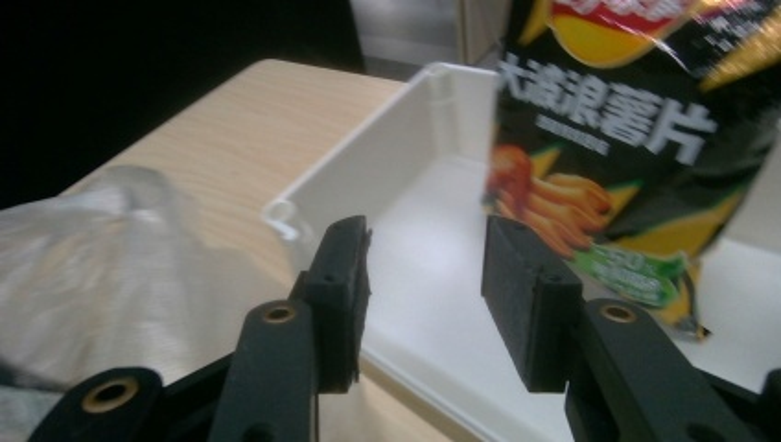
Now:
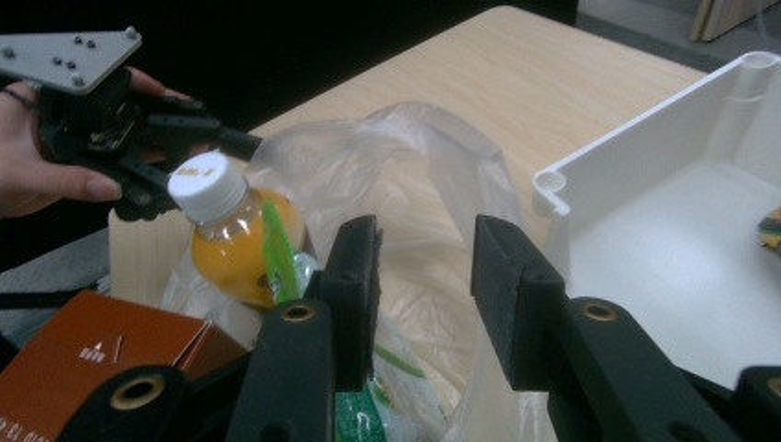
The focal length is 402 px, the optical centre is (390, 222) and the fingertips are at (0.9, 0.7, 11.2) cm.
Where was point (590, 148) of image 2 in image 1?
[312, 171]
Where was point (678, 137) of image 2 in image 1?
[404, 143]
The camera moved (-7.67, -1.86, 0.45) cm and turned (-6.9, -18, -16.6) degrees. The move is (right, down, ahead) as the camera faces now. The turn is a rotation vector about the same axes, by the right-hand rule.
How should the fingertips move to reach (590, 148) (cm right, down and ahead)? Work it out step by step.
In image 1: (312, 171)
Lens distortion: small
Corrected for the turn = (312, 171) rotated by (6.9, 18, 16.6) degrees = (463, 119)
Parallax in x = 463 - 590 = -127 px
Pixels from centre = 463 - 390 = 73 px
Depth = (focal length * move right - pixels from centre * move ahead) / parallax = (402 * (-7.67) - 73 * 0.45) / (-127) = (-3083.34 - 32.85) / (-127) = -3116.19 / (-127) = 24.5 cm
Right of the camera = (x - centre x) * depth / focal length = (590 - 390) * 24.5 / 402 = 12.2 cm
Down from the camera = (y - centre y) * depth / focal length = (148 - 222) * 24.5 / 402 = -4.5 cm
From the fingertips = (right, down, depth) - fingertips = (12.2, -4.5, 24.5) - (0.9, 0.7, 11.2) = (11.3, -5.2, 13.3) cm
If I closed now, would that point be between the fingertips? no
